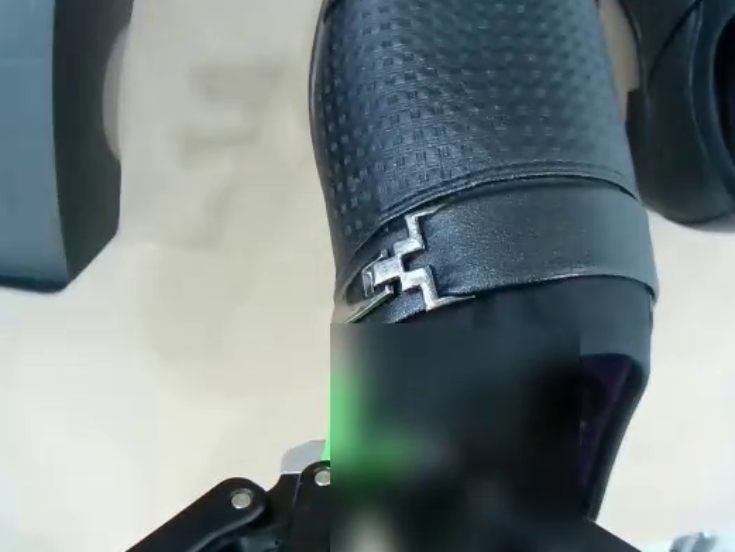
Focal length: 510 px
[request] How much extra distance from the camera does the surface at [229, 167] have compared with the surface at [2, 81]?
[reply] By about 3.9 inches.
[request] Checking: how far is the surface at [188, 312] from the surface at [16, 120]?
[reply] The distance is about 5.9 inches.
[request] How far does the camera sit from the surface at [555, 71]?
[reply] That's 4.2 inches.
[request] Please verify whether the lens is less than 20 inches from the surface at [188, 312].
[reply] Yes.
